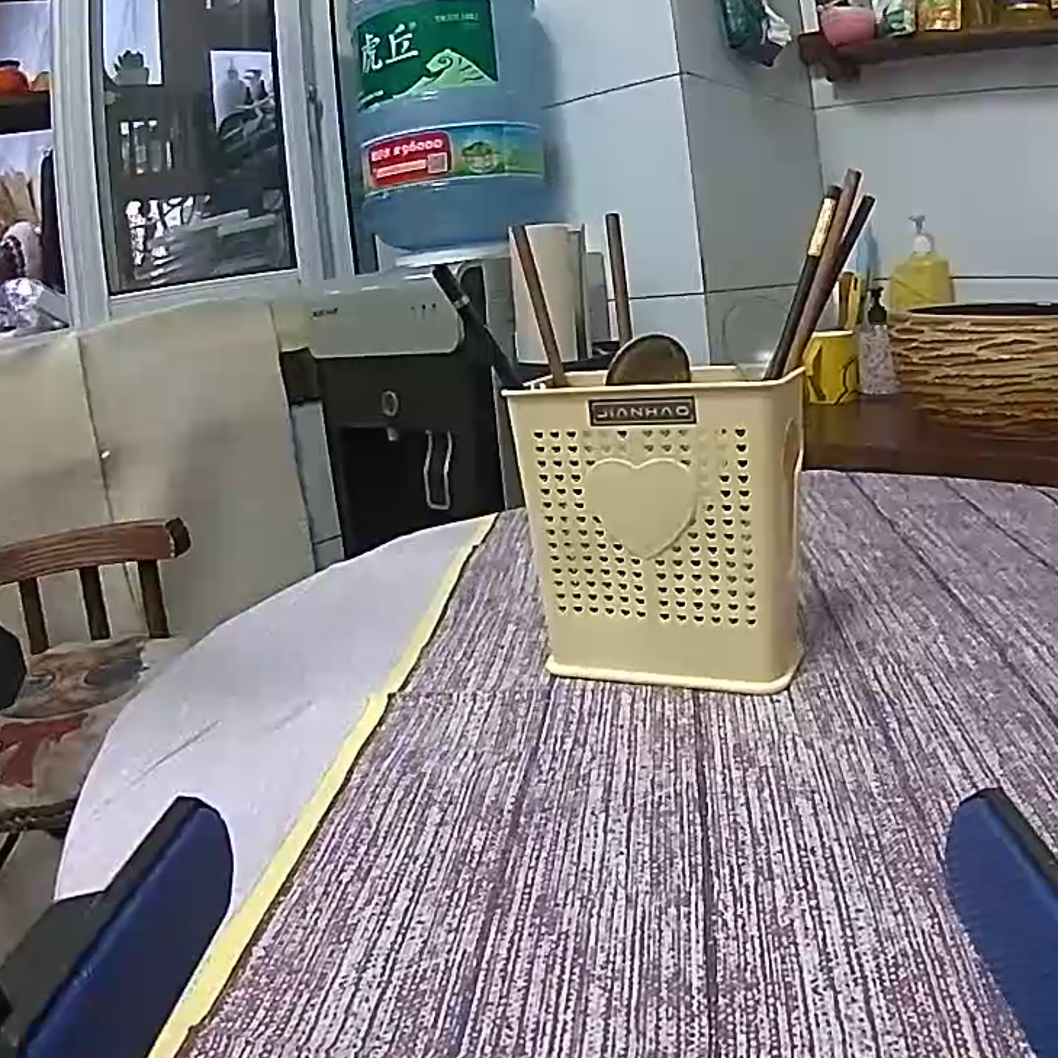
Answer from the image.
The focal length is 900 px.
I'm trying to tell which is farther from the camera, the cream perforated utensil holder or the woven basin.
The woven basin
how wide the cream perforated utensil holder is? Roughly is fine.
Roughly 13 cm
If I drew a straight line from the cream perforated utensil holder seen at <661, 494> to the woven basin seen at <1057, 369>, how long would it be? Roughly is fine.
Roughly 65 cm
